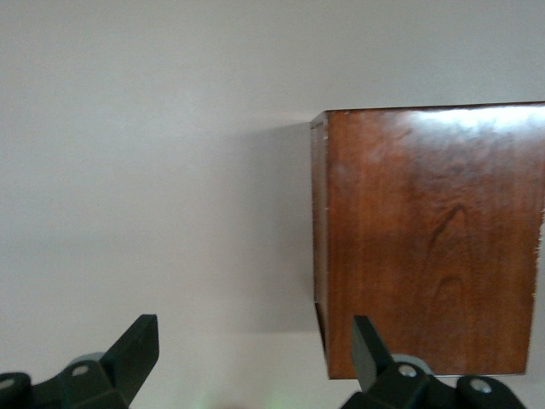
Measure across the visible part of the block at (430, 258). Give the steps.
True size ≈ 33.2 cm
Edge pixels: (427, 107), (433, 370)
Apparent size = √((433 - 427)² + (370 - 107)²) = 263 px
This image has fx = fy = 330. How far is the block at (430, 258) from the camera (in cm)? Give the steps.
Distance = focal length × true size / apparent size = 330 × 33.2 / 263 = 41.7 cm
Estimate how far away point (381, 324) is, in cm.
41.8
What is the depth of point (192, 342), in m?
0.665
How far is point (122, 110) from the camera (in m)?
0.583
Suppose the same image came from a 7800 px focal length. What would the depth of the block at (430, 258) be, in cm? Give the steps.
Distance = focal length × true size / apparent size = 7800 × 33.2 / 263 = 984.6 cm
